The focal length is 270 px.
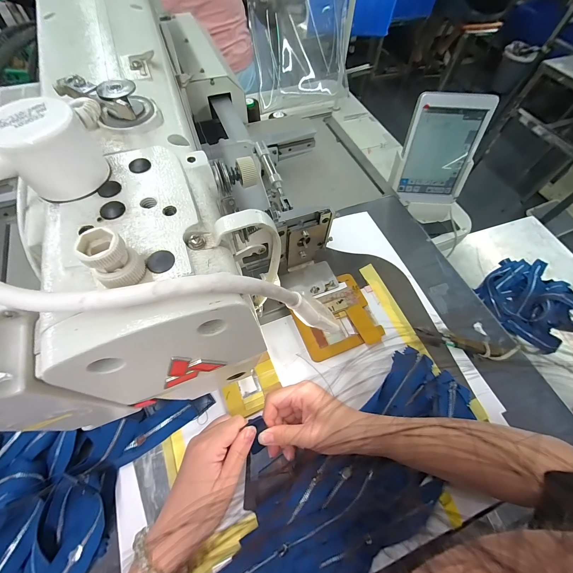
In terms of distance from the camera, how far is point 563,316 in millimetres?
661

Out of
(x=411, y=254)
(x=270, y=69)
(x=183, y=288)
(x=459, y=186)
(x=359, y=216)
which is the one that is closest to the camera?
(x=183, y=288)

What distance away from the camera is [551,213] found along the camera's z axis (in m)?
1.355

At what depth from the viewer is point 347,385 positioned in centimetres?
35.2

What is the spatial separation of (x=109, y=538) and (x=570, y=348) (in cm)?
98.2

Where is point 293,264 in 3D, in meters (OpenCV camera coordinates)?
(0.011, -0.034, 0.408)

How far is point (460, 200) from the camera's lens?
6.489ft

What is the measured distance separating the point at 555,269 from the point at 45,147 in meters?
1.127

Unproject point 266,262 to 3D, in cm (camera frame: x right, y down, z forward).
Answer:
(-3.0, -3.6, 40.3)

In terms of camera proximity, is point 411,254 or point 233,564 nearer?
point 233,564

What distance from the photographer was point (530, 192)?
5.598 feet

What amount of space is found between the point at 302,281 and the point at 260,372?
148mm

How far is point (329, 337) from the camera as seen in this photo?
37.9 centimetres

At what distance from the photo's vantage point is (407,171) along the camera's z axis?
1.930 ft

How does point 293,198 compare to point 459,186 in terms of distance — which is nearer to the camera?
point 293,198

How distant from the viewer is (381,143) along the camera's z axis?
31.44 inches

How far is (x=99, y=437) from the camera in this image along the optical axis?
11.51 inches

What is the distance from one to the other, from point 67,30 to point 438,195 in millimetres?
679

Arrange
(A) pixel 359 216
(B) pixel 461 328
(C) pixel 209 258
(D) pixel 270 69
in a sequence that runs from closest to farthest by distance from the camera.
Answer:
(C) pixel 209 258 < (B) pixel 461 328 < (A) pixel 359 216 < (D) pixel 270 69

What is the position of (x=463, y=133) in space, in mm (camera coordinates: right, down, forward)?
(361, -312, 541)

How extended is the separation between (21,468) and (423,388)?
463mm

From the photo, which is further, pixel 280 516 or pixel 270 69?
pixel 270 69

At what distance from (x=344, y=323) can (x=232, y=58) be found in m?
1.165
